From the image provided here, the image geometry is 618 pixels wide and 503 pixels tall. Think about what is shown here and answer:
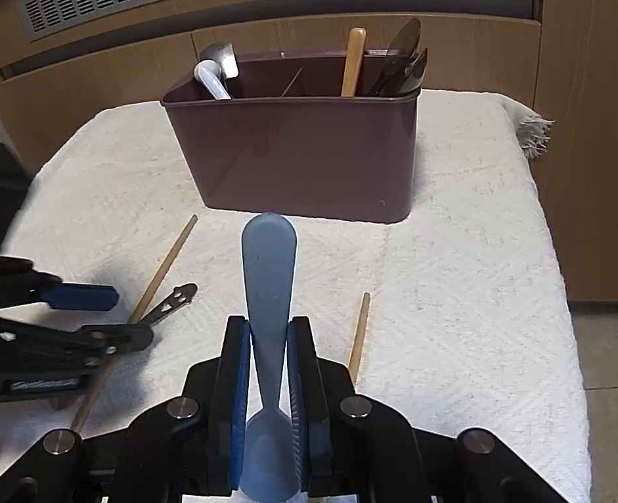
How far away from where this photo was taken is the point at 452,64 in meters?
0.420

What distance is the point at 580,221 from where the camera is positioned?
53.7 centimetres

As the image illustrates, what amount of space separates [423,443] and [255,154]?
244 millimetres

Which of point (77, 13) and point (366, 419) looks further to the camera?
point (77, 13)

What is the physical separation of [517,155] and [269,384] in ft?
1.082

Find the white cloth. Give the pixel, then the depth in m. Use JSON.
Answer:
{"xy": [467, 271], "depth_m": 0.261}

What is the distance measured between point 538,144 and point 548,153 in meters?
0.027

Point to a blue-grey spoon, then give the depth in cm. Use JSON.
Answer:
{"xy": [268, 276], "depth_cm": 10.3}

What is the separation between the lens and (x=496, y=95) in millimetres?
423

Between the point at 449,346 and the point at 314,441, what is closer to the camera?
the point at 314,441

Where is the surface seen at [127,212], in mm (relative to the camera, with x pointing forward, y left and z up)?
(354, 171, 35)

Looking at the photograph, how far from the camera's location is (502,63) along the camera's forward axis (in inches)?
15.83

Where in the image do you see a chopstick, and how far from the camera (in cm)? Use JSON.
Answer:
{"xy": [358, 336], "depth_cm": 24.0}

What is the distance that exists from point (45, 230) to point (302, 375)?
377mm

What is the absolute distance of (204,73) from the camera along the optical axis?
0.292 m

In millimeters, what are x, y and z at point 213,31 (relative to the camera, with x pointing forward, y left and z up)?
(450, 118, 280)

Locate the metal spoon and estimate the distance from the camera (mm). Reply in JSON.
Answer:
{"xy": [175, 299], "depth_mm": 273}

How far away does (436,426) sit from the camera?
7.67 inches

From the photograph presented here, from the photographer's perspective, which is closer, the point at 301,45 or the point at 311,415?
the point at 311,415

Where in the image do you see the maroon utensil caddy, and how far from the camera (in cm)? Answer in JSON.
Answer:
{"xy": [303, 158], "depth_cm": 27.5}

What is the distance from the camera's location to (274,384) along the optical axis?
0.404 feet

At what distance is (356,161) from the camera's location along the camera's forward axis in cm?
26.6
